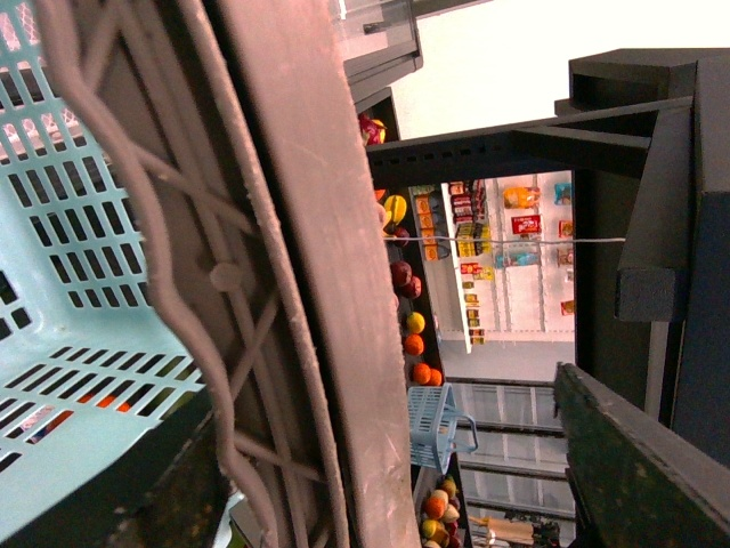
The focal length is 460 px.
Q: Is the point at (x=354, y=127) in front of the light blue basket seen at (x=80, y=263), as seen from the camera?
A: yes
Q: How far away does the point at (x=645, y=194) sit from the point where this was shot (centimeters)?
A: 30.6 centimeters
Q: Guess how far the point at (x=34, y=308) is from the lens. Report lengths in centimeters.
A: 31.2 centimeters
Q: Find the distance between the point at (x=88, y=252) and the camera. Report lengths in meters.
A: 0.303 meters
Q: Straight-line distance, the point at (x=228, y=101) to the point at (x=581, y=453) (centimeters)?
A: 8.9 centimeters
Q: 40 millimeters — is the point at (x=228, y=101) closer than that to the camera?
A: no
